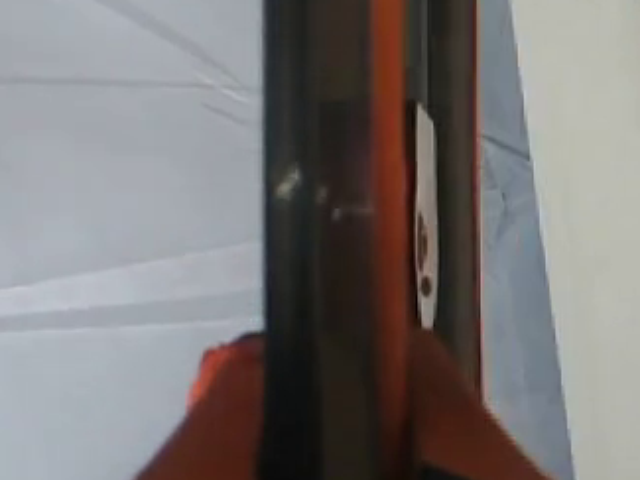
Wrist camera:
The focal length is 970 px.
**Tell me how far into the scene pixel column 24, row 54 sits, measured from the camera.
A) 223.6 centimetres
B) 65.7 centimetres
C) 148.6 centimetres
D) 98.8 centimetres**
B

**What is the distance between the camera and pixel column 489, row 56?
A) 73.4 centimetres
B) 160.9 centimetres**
A

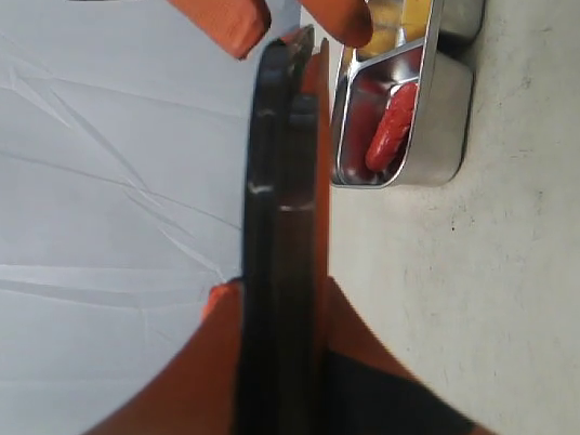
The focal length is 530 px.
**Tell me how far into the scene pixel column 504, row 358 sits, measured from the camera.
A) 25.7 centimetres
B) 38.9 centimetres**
B

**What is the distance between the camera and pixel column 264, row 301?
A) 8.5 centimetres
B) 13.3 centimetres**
A

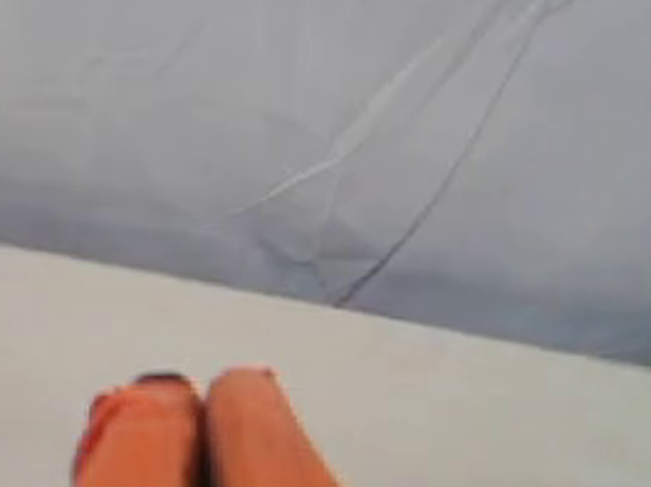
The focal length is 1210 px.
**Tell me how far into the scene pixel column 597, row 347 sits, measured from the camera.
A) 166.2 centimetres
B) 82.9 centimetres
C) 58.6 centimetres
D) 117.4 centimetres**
B

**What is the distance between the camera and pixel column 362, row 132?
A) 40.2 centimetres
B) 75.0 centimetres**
B

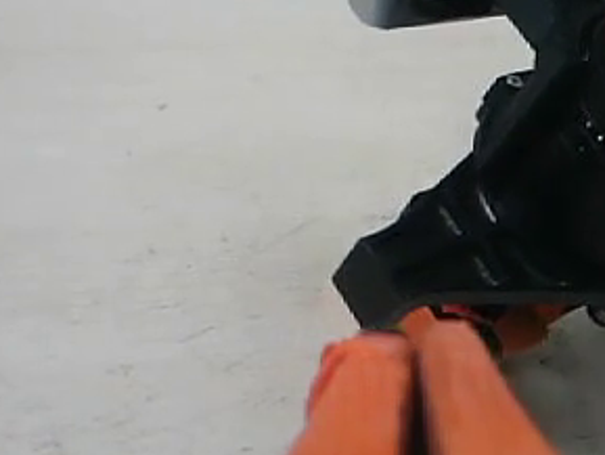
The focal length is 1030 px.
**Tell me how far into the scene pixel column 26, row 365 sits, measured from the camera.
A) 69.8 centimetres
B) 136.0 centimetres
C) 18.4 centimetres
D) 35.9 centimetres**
D

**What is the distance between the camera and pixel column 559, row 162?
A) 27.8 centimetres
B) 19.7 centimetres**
A

